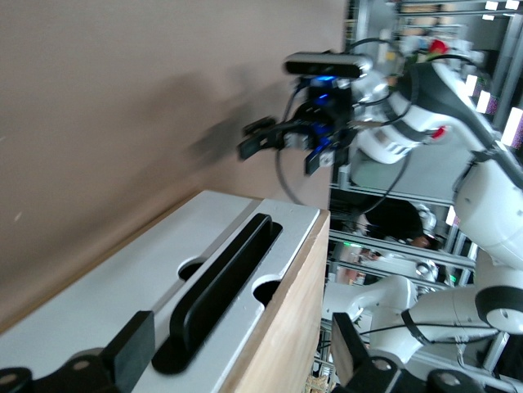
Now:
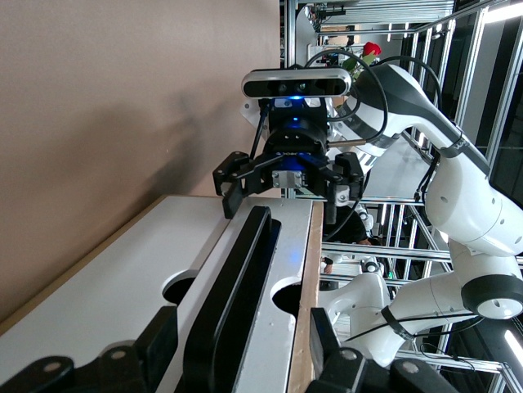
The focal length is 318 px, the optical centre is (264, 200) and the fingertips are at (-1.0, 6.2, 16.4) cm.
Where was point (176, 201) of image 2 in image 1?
[209, 196]
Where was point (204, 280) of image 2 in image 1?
[205, 268]
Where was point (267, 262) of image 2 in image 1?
[259, 259]
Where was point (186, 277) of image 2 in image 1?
[198, 262]
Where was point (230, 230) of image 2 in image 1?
[241, 228]
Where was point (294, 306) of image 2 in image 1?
[267, 298]
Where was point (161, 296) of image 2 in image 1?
[176, 275]
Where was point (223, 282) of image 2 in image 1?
[211, 272]
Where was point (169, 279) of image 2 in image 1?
[184, 263]
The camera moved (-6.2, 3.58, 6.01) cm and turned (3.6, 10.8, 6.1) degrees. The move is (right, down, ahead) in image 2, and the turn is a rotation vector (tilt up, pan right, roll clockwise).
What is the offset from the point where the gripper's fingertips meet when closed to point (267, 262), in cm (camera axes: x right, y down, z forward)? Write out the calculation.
Same point in image 1: (259, 259)
Lens distortion: small
With the camera's turn undone = (259, 259) rotated by (-3.6, -10.8, -6.1) degrees = (205, 285)
Shift in x = 205 - 267 = -62 px
Pixels from centre = 205 - 264 = -59 px
Depth = (focal length * move right - pixels from centre * move ahead) / shift = (318 * (-6.2) - (-59) * 6.01) / (-62) = (-1971.6 - (-354.59)) / (-62) = -1617.01 / (-62) = 26.1 cm
Right of the camera = (x - centre x) * depth / focal length = (267 - 264) * 26.1 / 318 = 0.2 cm
Down from the camera = (y - centre y) * depth / focal length = (262 - 200) * 26.1 / 318 = 5.1 cm
Offset = (right, down, depth) - fingertips = (0.2, 5.1, 26.1) - (-1.0, 6.2, 16.4) = (1.2, -1.1, 9.7) cm
Between the fingers? no
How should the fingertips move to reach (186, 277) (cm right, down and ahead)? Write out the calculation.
Same point in image 1: (198, 262)
Lens distortion: small
With the camera's turn undone = (198, 262) rotated by (-3.6, -10.8, -6.1) degrees = (139, 298)
Shift in x = 139 - 186 = -47 px
Pixels from centre = 139 - 264 = -125 px
Depth = (focal length * move right - pixels from centre * move ahead) / shift = (318 * (-6.2) - (-125) * 6.01) / (-47) = (-1971.6 - (-751.25)) / (-47) = -1220.35 / (-47) = 26.0 cm
Right of the camera = (x - centre x) * depth / focal length = (186 - 264) * 26.0 / 318 = -6.4 cm
Down from the camera = (y - centre y) * depth / focal length = (277 - 200) * 26.0 / 318 = 6.3 cm
Offset = (right, down, depth) - fingertips = (-6.4, 6.3, 26.0) - (-1.0, 6.2, 16.4) = (-5.4, 0.1, 9.6) cm
Between the fingers? no
